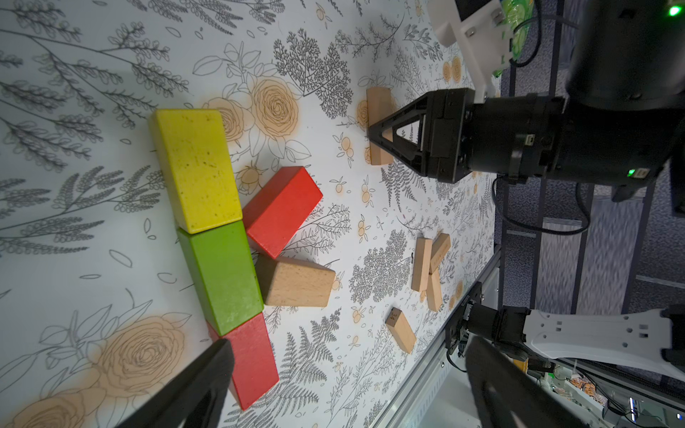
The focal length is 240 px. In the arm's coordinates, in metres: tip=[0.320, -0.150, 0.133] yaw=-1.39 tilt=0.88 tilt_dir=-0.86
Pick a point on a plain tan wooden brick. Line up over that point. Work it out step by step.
Plain tan wooden brick: pixel (296, 283)
Spot straight below the gripper: (250, 291)
Gap right in the image ≈ 0.035 m
Gap up in the image ≈ -0.004 m
Image right, in the arm's axes = (cos(yaw), sin(yaw)) = (cos(-1.39), sin(-1.39)) = (0.180, -0.984)
Image up, in the arm's axes = (-sin(yaw), cos(yaw)) = (0.984, 0.180)
Move = gap right × image right + gap up × image up = 0.035 × (0.180, -0.984) + (-0.004) × (0.984, 0.180) = (0.002, -0.035) m
Goal = tip + move = (0.320, -0.150) + (0.002, -0.035) = (0.322, -0.185) m
Distance to move = √(0.002² + (-0.035)²) = 0.035 m
Lined up before moving (within 0.02 m)? 0.035 ≥ 0.02, so no
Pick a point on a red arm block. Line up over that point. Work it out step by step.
Red arm block: pixel (277, 211)
Spot straight below the gripper: (250, 291)
Gap right in the image ≈ 0.019 m
Gap up in the image ≈ 0.046 m
Image right, in the arm's axes = (cos(yaw), sin(yaw)) = (cos(-1.39), sin(-1.39)) = (0.180, -0.984)
Image up, in the arm's axes = (-sin(yaw), cos(yaw)) = (0.984, 0.180)
Move = gap right × image right + gap up × image up = 0.019 × (0.180, -0.984) + 0.046 × (0.984, 0.180) = (0.049, -0.010) m
Goal = tip + move = (0.320, -0.150) + (0.049, -0.010) = (0.369, -0.160) m
Distance to move = √(0.049² + (-0.010)²) = 0.050 m
Lined up before moving (within 0.02 m)? 0.050 ≥ 0.02, so no
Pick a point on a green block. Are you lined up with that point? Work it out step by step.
Green block: pixel (217, 254)
Spot straight below the gripper: (250, 291)
Gap right in the image ≈ -0.019 m
Gap up in the image ≈ 0.025 m
Image right, in the arm's axes = (cos(yaw), sin(yaw)) = (cos(-1.39), sin(-1.39)) = (0.180, -0.984)
Image up, in the arm's axes = (-sin(yaw), cos(yaw)) = (0.984, 0.180)
Move = gap right × image right + gap up × image up = -0.019 × (0.180, -0.984) + 0.025 × (0.984, 0.180) = (0.021, 0.023) m
Goal = tip + move = (0.320, -0.150) + (0.021, 0.023) = (0.341, -0.127) m
Distance to move = √(0.021² + 0.023²) = 0.031 m
Lined up (within 0.02 m)? 0.031 ≥ 0.02, so no
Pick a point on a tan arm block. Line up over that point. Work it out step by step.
Tan arm block: pixel (443, 243)
Spot straight below the gripper: (250, 291)
Gap right in the image ≈ 0.338 m
Gap up in the image ≈ -0.020 m (measured parallel to the ground, though from here the point appears above the landing spot)
Image right, in the arm's axes = (cos(yaw), sin(yaw)) = (cos(-1.39), sin(-1.39)) = (0.180, -0.984)
Image up, in the arm's axes = (-sin(yaw), cos(yaw)) = (0.984, 0.180)
Move = gap right × image right + gap up × image up = 0.338 × (0.180, -0.984) + (-0.020) × (0.984, 0.180) = (0.041, -0.336) m
Goal = tip + move = (0.320, -0.150) + (0.041, -0.336) = (0.361, -0.486) m
Distance to move = √(0.041² + (-0.336)²) = 0.338 m
Lined up before moving (within 0.02 m)? 0.338 ≥ 0.02, so no
